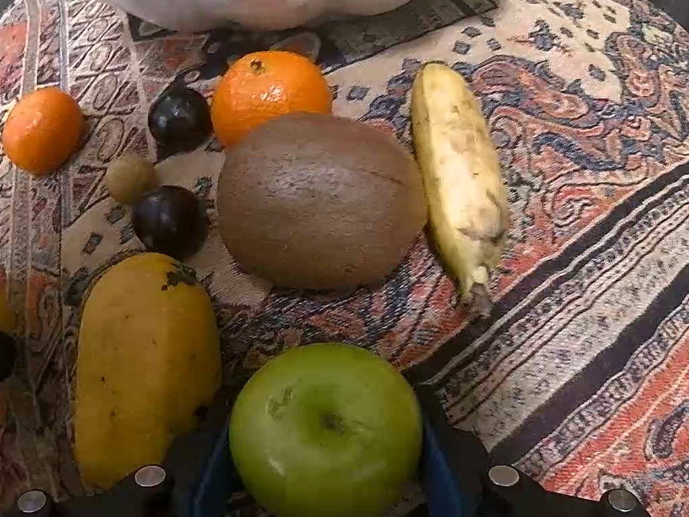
Prompt: Moving the banana which way, right or left, would make it more off-centre in the picture?
Response: Right

Prompt: Listing the banana and the small tan fruit at pixel [131, 179] by position from left to right, someone accidentally reversed the order. Which ended up first, the banana or the small tan fruit at pixel [131, 179]?
Response: The banana

Prompt: Would a hand coming straight in from the left edge of the frame pass the small tan fruit at pixel [131, 179]'s horizontal position before reaching the brown kiwi's?
Response: Yes

Prompt: Making a collage where they overlap and the real depth order is kept, which of the small tan fruit at pixel [131, 179] or the green apple goes in front?
Response: The green apple

Prompt: With the origin at the yellow mango and x increasing to the left in the image, is the green apple's x coordinate positive or negative?
Response: Negative

Prompt: Which way would a fan aimed from the yellow mango at the green apple push the air, left or right as seen by the camera?
Response: Right

